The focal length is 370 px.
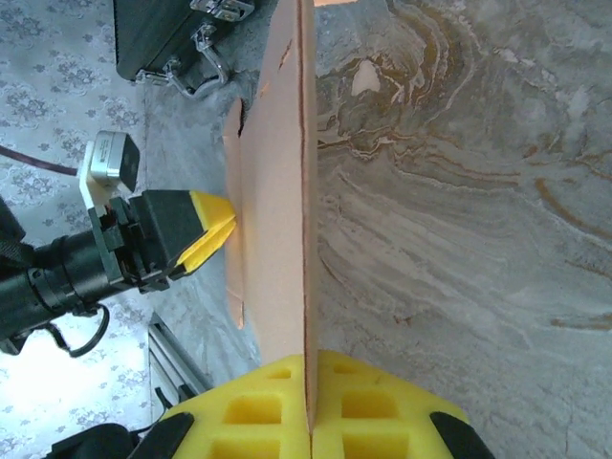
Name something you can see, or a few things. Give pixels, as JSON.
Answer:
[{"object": "upright pink paper box", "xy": [277, 191]}]

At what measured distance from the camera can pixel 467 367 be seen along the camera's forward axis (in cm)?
15.9

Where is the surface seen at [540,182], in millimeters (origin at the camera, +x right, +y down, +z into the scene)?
(83, -17, 131)

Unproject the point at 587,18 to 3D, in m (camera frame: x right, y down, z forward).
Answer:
(0.089, -0.067, 0.118)

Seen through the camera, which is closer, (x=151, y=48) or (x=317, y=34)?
(x=317, y=34)

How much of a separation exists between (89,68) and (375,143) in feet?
1.945

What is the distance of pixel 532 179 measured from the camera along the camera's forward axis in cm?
13.4

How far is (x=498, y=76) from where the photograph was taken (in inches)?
5.56

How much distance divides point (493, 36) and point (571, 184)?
6.4 centimetres

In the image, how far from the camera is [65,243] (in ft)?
0.928

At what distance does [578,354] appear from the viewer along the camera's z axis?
12.4 centimetres

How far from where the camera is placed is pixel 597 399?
121mm

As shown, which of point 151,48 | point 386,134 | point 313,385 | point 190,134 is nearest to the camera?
point 313,385

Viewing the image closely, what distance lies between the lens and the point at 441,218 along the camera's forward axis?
16.5cm

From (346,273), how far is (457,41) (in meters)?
0.130

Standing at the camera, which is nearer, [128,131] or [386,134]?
[386,134]

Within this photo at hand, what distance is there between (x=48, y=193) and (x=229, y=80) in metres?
0.418

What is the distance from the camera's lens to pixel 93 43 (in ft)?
1.941
